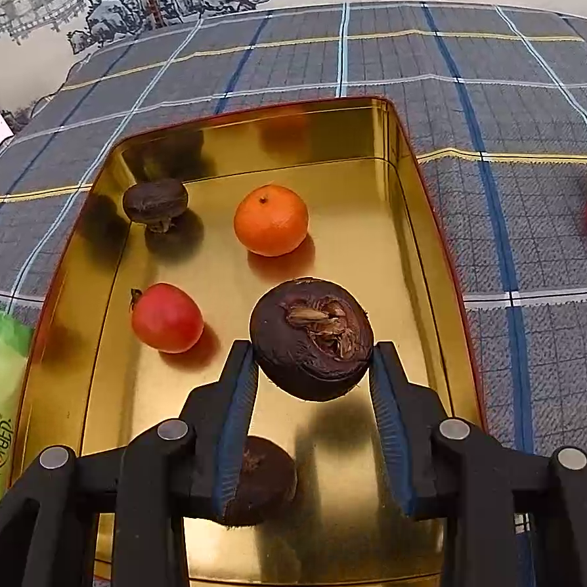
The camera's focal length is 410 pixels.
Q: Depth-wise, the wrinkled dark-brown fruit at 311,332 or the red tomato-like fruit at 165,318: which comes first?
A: the wrinkled dark-brown fruit
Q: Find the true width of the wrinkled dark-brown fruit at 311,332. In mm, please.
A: around 37 millimetres
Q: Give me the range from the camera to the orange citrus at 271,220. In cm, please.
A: around 20.1 centimetres
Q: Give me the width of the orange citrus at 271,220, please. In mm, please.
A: around 38 millimetres
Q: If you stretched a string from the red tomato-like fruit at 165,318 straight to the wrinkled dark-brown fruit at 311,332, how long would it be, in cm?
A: around 9.2 centimetres
